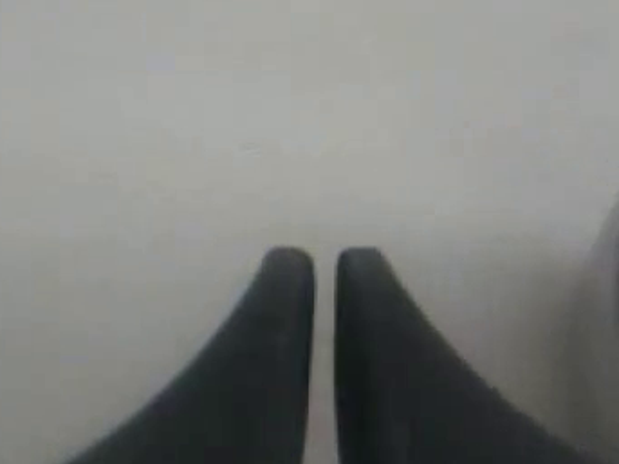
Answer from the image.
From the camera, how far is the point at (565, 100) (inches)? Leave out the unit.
13.0
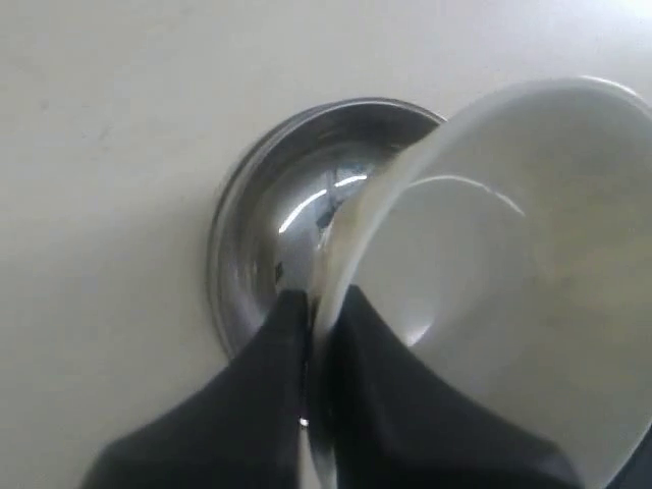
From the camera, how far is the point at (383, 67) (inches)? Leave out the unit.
11.8
